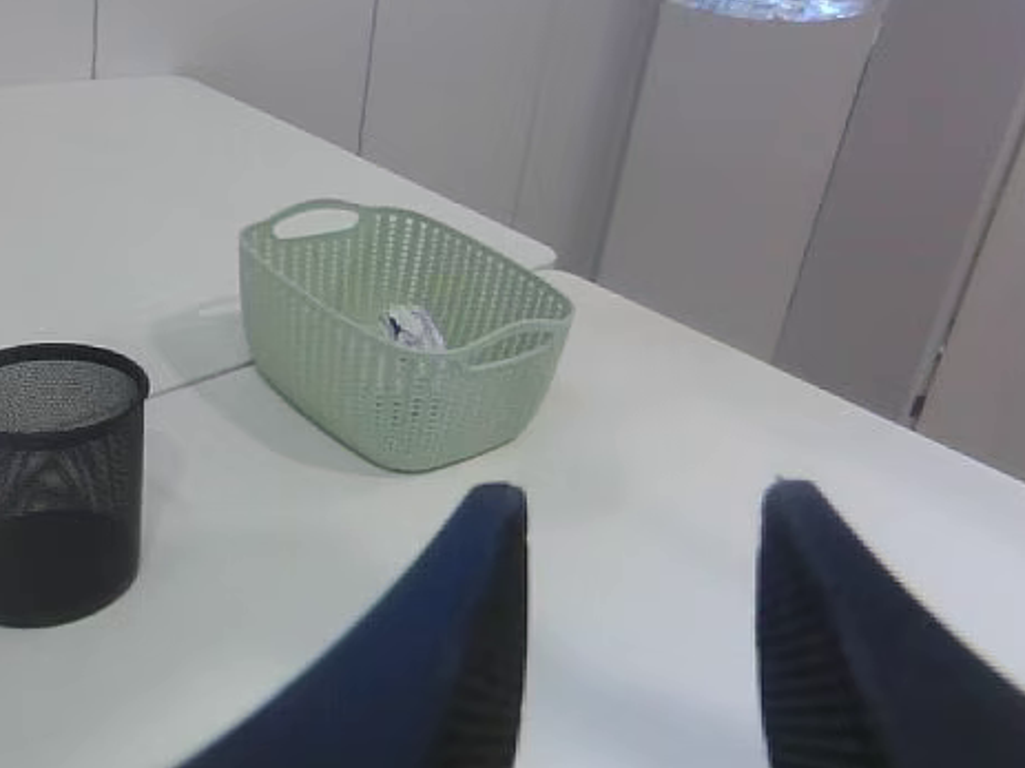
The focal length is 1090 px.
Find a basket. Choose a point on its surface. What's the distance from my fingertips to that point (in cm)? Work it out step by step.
Where the fingertips would meet: pixel (647, 560), depth ≈ 12.0 cm
Basket: pixel (419, 410), depth ≈ 63.3 cm
Forward = object depth - fingertip depth = 63.3 - 12.0 = 51.3 cm
Right of the fingertips ≈ -12.3 cm
Down from the fingertips ≈ 4.8 cm
Distance = √(forward² + right² + down²) = √(51.3² + (-12.3)² + 4.8²) = 53.0 cm
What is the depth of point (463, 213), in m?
1.065
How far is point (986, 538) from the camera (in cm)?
72.2
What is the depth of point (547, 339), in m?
0.671
